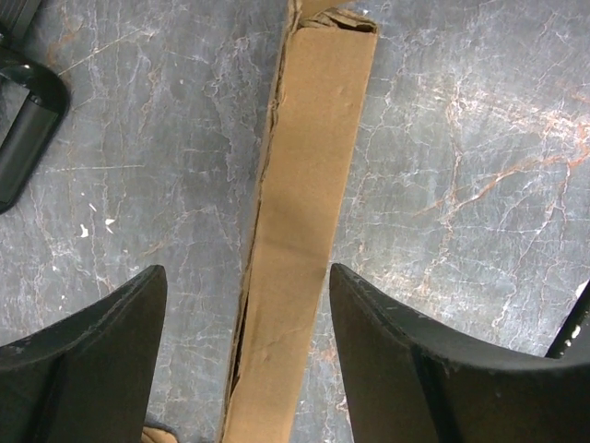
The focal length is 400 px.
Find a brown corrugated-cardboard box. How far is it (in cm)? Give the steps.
Location: (324, 60)
Edges: (255, 216), (334, 232)
Span in the image = sqrt((334 - 255)^2 + (232 - 216)^2) = 81 px
Real span ≈ 3.0 cm
Distance from the camera = focal length * real span / span in the image = 400 * 3.0 / 81 = 14.8 cm
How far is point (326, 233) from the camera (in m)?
0.15
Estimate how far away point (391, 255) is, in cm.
27.7
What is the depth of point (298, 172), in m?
0.15
